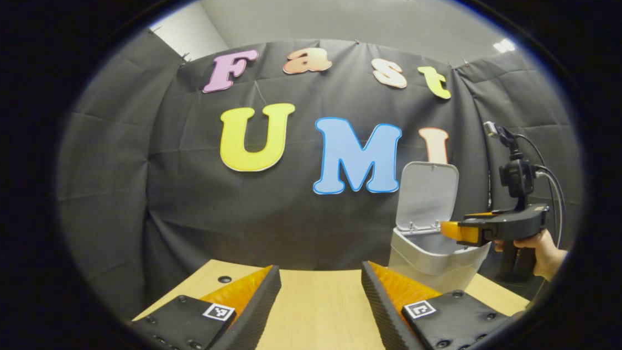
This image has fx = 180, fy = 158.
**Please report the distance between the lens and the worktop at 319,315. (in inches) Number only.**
14.7

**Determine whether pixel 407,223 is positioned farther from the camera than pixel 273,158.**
No.

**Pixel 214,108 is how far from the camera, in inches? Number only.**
28.0

